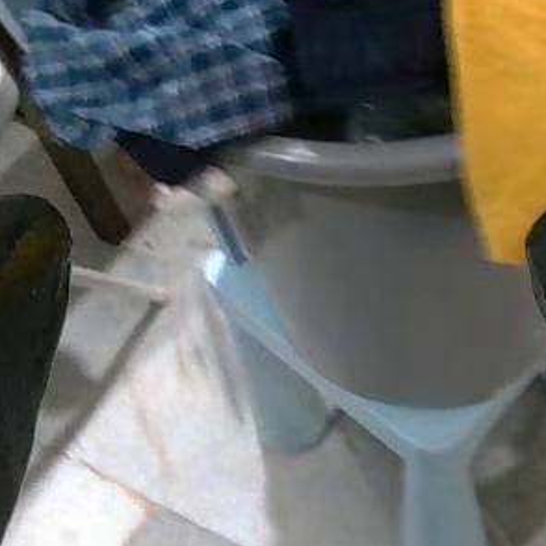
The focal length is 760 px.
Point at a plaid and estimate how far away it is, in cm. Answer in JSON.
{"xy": [156, 21], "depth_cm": 35.4}
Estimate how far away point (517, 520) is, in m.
0.806
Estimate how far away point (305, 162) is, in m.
0.343
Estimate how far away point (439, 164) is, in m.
0.331
